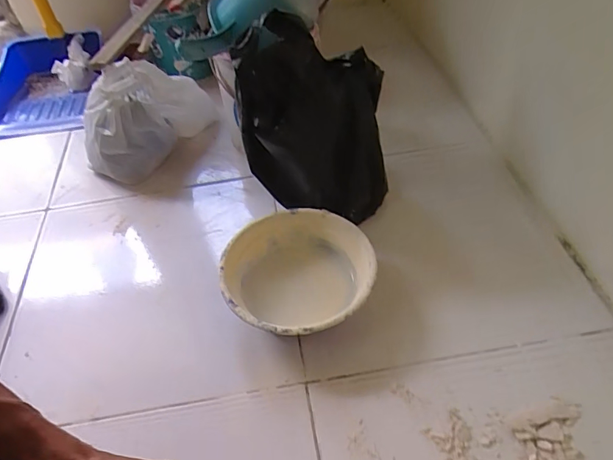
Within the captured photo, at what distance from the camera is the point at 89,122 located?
31.84 inches

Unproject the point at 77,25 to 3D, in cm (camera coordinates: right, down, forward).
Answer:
(-59.6, -52.4, 115.6)

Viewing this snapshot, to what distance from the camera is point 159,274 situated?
66.0cm

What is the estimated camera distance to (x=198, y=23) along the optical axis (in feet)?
3.156

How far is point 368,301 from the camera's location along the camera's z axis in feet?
1.882

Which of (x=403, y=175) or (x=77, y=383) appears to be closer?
(x=77, y=383)

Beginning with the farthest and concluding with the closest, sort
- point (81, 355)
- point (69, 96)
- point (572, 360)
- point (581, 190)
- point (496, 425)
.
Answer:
point (69, 96), point (581, 190), point (81, 355), point (572, 360), point (496, 425)

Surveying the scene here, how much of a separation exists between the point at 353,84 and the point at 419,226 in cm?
23.7

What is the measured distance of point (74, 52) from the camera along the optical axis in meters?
1.058

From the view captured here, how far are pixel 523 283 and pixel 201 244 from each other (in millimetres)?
479

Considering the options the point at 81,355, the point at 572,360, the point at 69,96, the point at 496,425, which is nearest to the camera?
the point at 496,425

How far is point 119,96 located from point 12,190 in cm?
78.5

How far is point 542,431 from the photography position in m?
0.453

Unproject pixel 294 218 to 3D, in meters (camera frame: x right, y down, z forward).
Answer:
(-0.018, -0.015, 0.625)

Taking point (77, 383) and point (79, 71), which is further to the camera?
point (79, 71)

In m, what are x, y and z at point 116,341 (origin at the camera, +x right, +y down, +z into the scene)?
(-0.268, 0.158, 0.589)

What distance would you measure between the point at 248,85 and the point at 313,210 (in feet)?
0.608

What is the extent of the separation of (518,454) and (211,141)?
2.426ft

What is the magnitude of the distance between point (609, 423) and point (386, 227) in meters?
0.378

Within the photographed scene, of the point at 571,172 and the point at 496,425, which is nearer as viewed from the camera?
the point at 496,425

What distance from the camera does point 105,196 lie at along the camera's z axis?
0.776 metres

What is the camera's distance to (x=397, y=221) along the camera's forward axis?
0.701 m

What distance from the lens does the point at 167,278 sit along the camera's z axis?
65.4cm
